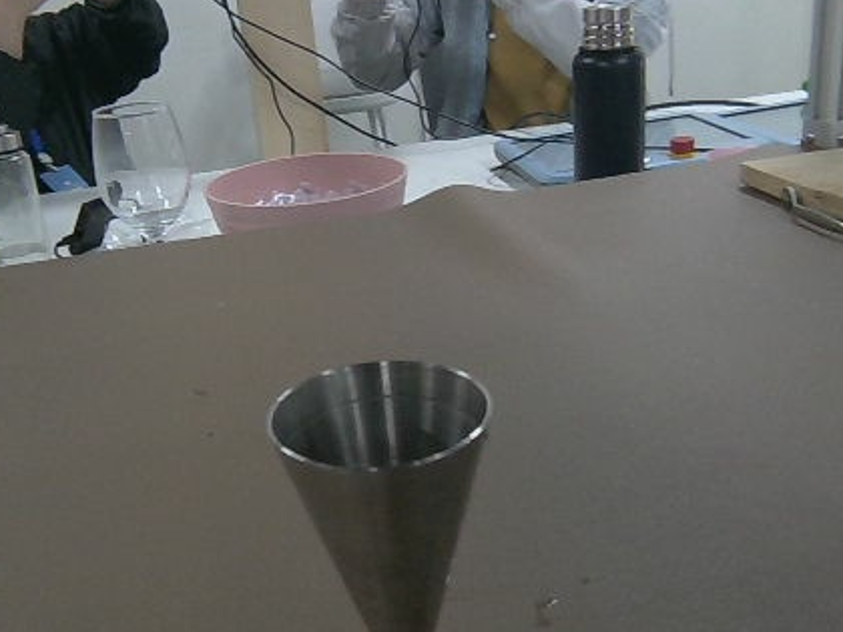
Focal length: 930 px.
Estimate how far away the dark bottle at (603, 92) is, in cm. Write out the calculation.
True span: about 6.9 cm
Endpoints: (573, 92), (645, 92)
Span in pixels = 645 - 573 = 72 px
Distance from the camera = focal length * true span / span in pixels = 930 * 6.9 / 72 = 89.1 cm
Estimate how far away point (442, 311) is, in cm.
54.3
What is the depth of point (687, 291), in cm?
54.0
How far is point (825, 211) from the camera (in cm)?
63.6
